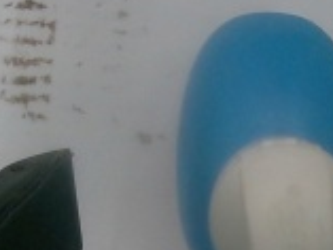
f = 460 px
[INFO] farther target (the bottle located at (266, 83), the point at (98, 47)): The point at (98, 47)
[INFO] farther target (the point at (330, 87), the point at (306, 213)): The point at (330, 87)
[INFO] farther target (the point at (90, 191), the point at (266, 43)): The point at (90, 191)
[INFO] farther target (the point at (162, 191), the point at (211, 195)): The point at (162, 191)
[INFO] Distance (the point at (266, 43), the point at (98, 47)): 0.180 m
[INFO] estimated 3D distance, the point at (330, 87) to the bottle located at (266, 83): 0.018 m
